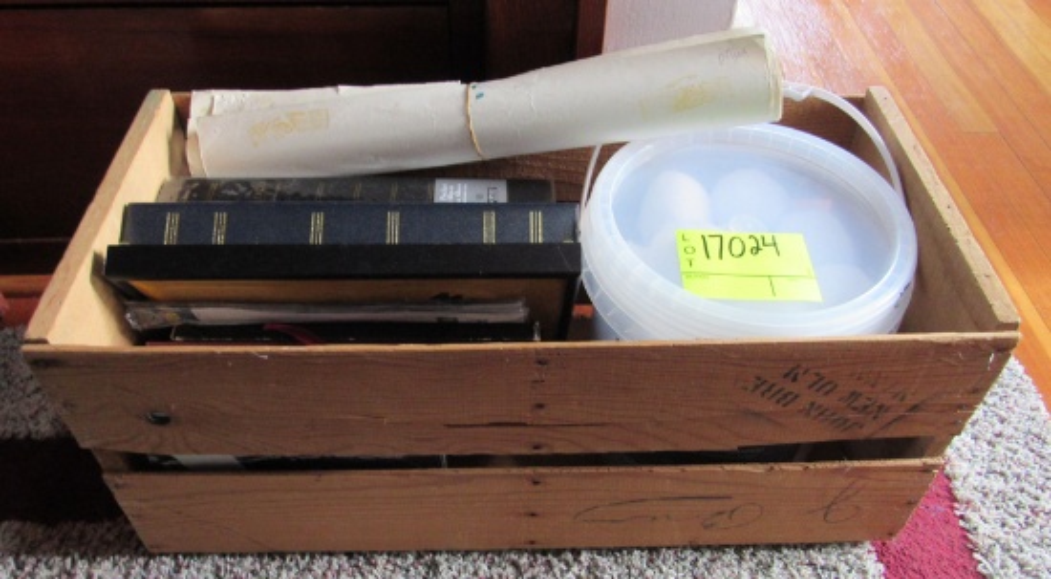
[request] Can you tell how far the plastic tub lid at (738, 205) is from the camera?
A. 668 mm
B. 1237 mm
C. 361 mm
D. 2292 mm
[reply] A. 668 mm
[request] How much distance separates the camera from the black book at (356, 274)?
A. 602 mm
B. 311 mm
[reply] A. 602 mm
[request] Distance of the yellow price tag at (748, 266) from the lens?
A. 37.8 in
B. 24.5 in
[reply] B. 24.5 in
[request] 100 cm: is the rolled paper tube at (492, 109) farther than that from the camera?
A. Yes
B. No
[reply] B. No
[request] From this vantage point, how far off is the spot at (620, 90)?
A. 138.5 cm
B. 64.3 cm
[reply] B. 64.3 cm
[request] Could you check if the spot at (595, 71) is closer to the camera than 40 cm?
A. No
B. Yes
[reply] A. No
